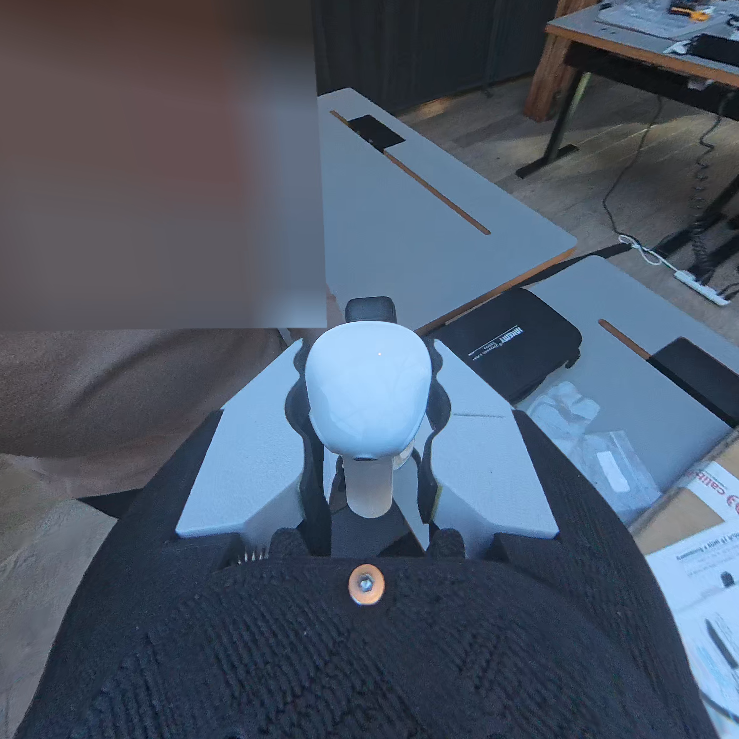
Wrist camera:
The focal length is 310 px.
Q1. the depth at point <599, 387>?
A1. About 60.6 cm.

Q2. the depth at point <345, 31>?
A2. About 215.0 cm.

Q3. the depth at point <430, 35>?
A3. About 244.4 cm.

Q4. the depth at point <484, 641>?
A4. About 4.4 cm.

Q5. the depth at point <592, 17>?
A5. About 157.5 cm.

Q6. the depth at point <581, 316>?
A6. About 69.5 cm.

